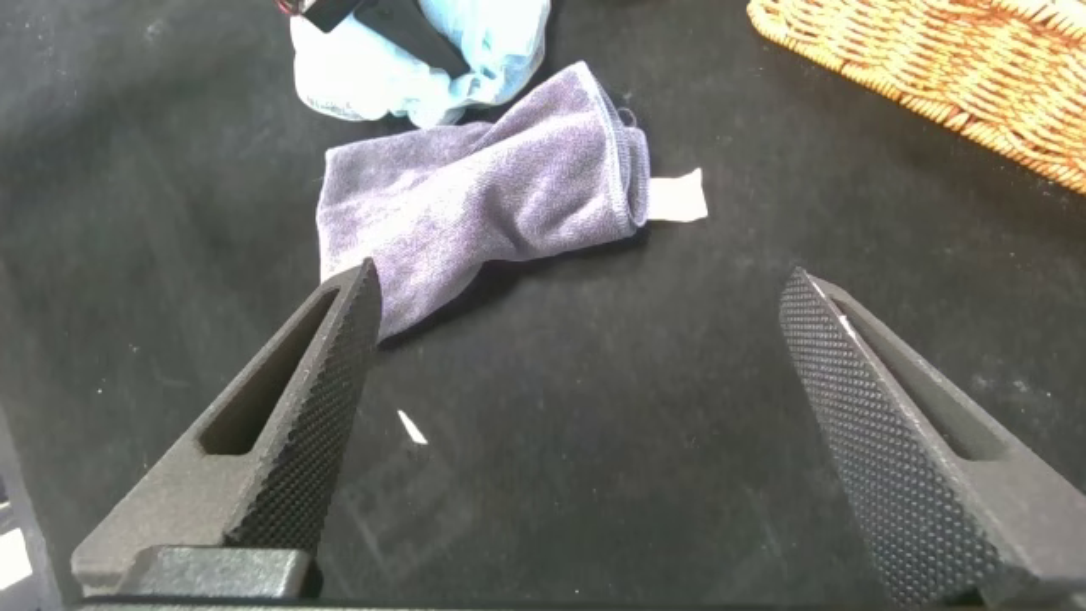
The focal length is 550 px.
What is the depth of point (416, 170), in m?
0.30
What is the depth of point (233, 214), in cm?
33.7
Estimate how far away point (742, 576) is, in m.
0.20
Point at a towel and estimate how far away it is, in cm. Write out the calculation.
Pixel: (492, 194)
Endpoints: (321, 258), (644, 133)
Span in the image = √((644 - 321)² + (258 - 133)²) = 346 px
Real span ≈ 17.4 cm
Distance from the camera = focal length × real span / span in the image = 550 × 17.4 / 346 = 27.7 cm
